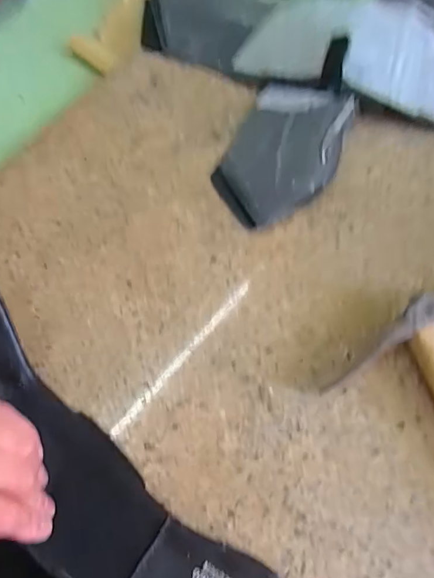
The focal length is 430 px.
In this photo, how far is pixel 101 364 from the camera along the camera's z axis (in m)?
0.275

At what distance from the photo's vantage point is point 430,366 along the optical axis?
0.273m

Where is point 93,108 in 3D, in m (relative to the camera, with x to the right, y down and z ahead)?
(-0.102, -0.135, 0.378)

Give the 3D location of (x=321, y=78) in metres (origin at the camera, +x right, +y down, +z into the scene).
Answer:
(0.068, -0.138, 0.361)

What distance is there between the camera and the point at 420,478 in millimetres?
254

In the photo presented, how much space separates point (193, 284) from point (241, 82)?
173 mm

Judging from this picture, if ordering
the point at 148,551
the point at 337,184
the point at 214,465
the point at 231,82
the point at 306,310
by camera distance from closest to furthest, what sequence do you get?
1. the point at 148,551
2. the point at 214,465
3. the point at 306,310
4. the point at 337,184
5. the point at 231,82

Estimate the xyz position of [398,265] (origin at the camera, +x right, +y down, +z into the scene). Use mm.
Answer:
(120, -10, 325)

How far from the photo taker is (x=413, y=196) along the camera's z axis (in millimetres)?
351

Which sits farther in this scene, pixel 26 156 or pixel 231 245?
pixel 26 156

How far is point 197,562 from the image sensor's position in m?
0.218

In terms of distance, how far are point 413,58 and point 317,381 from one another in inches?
9.29

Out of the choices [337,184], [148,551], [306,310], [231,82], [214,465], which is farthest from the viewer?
[231,82]

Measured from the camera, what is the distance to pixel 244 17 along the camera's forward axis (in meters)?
0.397

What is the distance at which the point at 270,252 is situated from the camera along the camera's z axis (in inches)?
12.68

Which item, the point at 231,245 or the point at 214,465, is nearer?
the point at 214,465

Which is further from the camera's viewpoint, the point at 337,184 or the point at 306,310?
the point at 337,184

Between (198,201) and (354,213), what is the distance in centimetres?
11.0

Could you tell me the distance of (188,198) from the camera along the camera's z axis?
33.9 centimetres

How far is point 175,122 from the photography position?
1.215 feet

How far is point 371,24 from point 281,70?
0.199 ft

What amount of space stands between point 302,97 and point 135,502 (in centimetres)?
30.6

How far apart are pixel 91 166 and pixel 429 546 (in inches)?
13.31
